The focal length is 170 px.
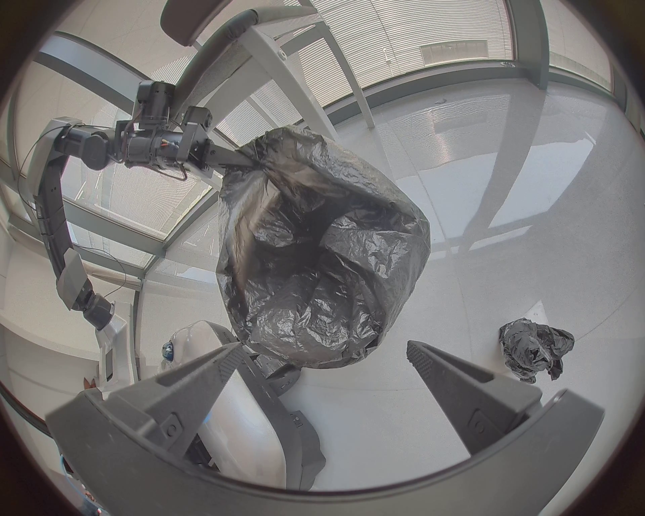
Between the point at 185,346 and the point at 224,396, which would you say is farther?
the point at 185,346

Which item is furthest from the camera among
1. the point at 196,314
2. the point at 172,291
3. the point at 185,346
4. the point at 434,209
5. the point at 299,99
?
the point at 172,291

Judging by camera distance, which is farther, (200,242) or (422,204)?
(200,242)

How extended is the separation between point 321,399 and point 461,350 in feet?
1.118

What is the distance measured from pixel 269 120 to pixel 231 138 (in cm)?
30.8

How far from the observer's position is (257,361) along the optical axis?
31.8cm

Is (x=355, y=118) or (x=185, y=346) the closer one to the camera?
(x=185, y=346)

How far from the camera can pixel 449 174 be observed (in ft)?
1.154

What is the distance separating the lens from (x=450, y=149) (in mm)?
360

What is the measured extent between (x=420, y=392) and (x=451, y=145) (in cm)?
62.5

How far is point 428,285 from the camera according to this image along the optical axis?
332 mm

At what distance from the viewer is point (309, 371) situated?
0.399m

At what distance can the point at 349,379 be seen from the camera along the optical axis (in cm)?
35.7

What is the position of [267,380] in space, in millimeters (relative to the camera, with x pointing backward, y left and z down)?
(-287, 105, 235)

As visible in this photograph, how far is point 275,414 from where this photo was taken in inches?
7.98

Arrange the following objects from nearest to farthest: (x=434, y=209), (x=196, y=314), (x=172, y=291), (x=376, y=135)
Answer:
(x=434, y=209) → (x=376, y=135) → (x=196, y=314) → (x=172, y=291)

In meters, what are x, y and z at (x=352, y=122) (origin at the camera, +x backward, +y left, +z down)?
(-0.577, -0.121, -0.546)

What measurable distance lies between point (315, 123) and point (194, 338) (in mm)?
441

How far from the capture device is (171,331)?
0.887 m

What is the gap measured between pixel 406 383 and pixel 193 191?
1.408 m

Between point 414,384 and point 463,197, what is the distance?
43.3 cm

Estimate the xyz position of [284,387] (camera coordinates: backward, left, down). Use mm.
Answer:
(-343, 86, 298)

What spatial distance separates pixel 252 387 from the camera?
0.729 ft
